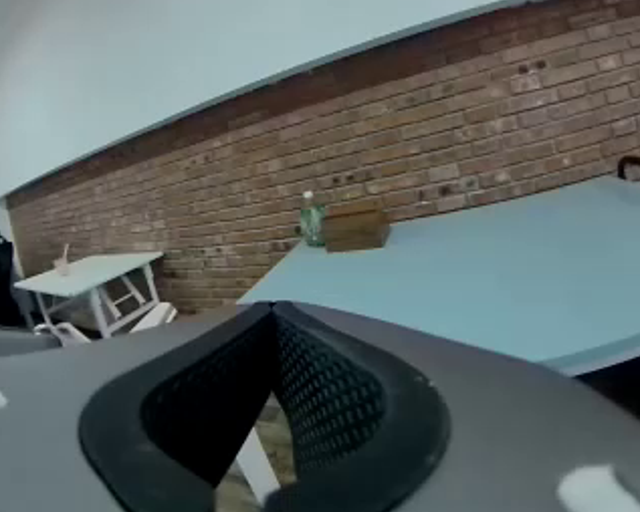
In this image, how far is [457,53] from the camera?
34.78 inches

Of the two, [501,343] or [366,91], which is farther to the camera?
[366,91]

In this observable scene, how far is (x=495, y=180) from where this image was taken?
101.9cm

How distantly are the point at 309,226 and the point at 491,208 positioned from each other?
63.3cm

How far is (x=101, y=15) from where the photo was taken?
3.423ft

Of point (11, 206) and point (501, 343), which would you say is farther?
point (11, 206)

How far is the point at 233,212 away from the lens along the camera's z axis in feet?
4.494

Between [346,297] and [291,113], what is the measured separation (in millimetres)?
791

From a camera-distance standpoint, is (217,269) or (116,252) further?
(116,252)

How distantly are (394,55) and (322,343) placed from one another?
1158mm

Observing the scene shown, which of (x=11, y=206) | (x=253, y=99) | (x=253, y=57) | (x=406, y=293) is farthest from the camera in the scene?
(x=11, y=206)

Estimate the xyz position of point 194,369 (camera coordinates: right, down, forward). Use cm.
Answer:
(-3.0, 3.0, 7.6)

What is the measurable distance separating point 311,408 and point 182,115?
4.640 ft

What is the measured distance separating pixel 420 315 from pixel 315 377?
20.91 inches

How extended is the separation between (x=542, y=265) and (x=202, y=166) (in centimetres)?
133.4

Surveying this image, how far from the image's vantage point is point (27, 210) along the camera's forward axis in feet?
6.902

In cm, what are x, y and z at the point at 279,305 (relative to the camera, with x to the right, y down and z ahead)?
(-1.4, 1.8, 11.1)

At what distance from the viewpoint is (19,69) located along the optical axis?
1414 millimetres

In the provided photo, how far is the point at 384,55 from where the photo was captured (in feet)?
3.114

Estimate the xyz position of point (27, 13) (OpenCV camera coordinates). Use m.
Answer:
(-2.343, -1.762, 1.209)

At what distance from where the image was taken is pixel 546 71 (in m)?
0.826

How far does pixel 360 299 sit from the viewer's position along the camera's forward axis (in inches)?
27.62

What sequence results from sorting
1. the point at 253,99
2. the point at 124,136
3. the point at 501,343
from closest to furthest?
the point at 501,343 → the point at 253,99 → the point at 124,136
